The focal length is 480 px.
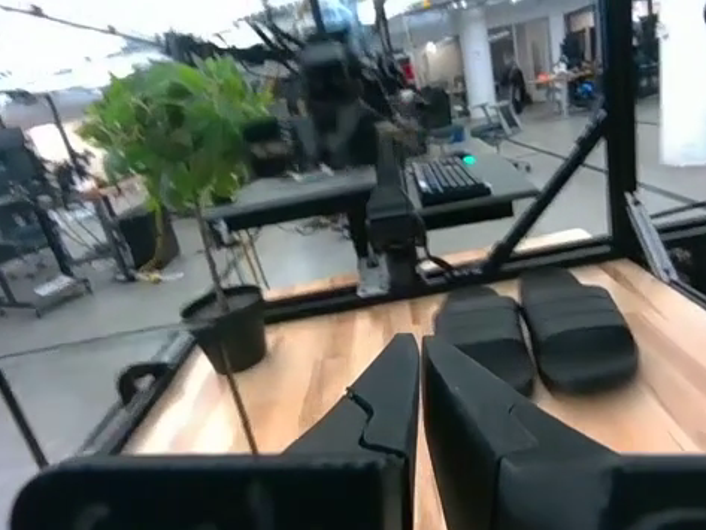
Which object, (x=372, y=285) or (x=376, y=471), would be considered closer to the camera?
(x=376, y=471)

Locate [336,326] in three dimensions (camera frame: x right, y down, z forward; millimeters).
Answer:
(-24, 93, 733)

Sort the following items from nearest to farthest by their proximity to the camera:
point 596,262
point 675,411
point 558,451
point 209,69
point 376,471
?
point 376,471 → point 558,451 → point 675,411 → point 209,69 → point 596,262

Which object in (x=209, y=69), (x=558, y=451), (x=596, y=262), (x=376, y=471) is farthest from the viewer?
(x=596, y=262)

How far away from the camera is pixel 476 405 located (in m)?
0.070

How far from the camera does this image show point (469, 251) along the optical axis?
0.849 meters

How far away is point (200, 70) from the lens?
560mm

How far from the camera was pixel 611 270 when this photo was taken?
68.8cm

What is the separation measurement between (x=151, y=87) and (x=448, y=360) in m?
0.560

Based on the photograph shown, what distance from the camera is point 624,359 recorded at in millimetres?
466

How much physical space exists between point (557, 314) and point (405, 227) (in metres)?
0.281

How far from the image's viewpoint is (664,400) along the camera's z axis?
0.434m

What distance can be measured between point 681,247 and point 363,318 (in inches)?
19.36

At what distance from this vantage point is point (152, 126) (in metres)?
0.547

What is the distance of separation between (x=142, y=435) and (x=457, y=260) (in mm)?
540

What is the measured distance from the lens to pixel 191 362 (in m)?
0.734

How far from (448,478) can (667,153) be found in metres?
3.812

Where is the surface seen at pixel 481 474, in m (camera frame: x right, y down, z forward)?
(0.017, 0.028, 0.063)

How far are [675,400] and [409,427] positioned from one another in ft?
1.572

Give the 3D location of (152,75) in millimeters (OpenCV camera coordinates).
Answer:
(-223, -212, 550)

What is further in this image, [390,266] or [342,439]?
[390,266]

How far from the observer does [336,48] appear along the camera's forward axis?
17.42 inches

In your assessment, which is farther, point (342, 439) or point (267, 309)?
point (267, 309)
